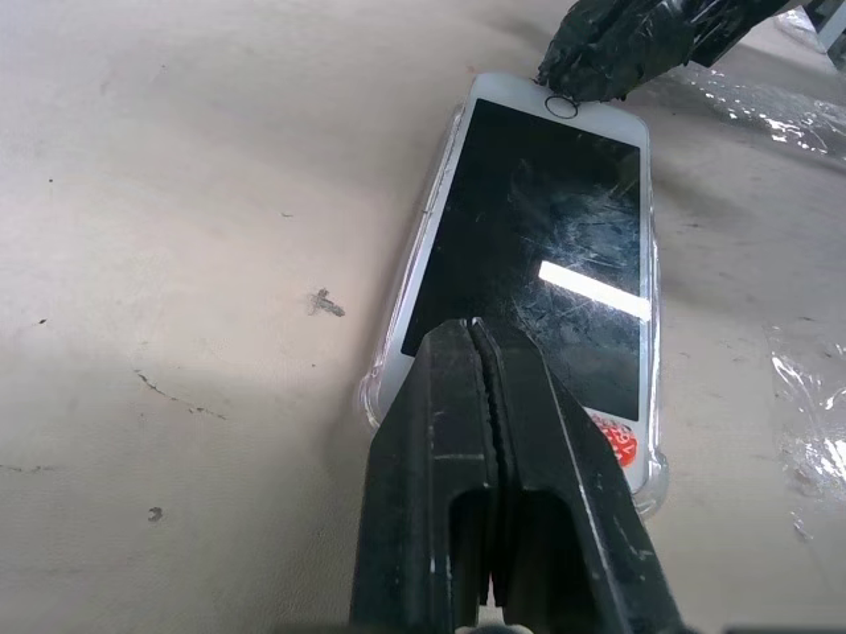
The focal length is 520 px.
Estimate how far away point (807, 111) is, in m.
0.20
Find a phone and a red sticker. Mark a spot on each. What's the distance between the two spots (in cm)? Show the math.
Phone: at (536, 238), depth ≈ 12.6 cm
Red sticker: at (621, 436), depth ≈ 10.3 cm
Difference in the image plane ≈ 4.4 cm
Depth difference = 12.6 − 10.3 = 2.3 cm
Straight-line distance = √(difference in the image plane² + depth difference²) = √(4.4² + 2.3²) = 5.0 cm
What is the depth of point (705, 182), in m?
0.16
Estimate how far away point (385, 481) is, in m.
0.06
